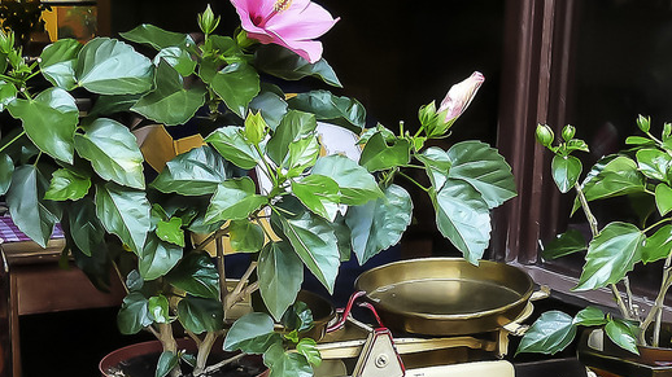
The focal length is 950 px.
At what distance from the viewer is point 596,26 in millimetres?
1823

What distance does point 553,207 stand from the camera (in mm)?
1877

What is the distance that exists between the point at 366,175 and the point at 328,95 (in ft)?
0.51

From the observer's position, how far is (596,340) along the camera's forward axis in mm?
1207

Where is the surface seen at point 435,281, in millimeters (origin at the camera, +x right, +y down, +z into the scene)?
(156, 147, 1502)

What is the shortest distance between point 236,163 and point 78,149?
0.47 ft

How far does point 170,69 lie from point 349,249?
26 centimetres

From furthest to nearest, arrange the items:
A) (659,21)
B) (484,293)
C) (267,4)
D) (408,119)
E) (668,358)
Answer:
(408,119)
(659,21)
(484,293)
(668,358)
(267,4)

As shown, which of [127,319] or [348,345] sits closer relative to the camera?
[127,319]

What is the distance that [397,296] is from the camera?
1.44 meters

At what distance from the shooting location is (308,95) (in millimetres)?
1013

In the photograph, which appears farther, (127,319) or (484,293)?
(484,293)

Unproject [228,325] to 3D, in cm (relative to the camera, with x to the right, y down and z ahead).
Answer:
(-13, 16, 113)

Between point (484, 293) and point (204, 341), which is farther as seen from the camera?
point (484, 293)

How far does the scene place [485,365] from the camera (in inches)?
52.6

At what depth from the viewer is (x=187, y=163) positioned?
0.92 metres

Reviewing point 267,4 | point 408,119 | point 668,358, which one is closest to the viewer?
point 267,4

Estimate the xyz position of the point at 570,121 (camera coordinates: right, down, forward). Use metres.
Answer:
(0.45, -0.13, 1.85)

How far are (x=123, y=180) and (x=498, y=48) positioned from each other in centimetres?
384

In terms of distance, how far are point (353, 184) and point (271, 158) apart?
0.27 ft

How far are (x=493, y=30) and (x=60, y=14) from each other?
3530mm

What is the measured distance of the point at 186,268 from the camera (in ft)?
3.25

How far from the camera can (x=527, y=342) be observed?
1173mm
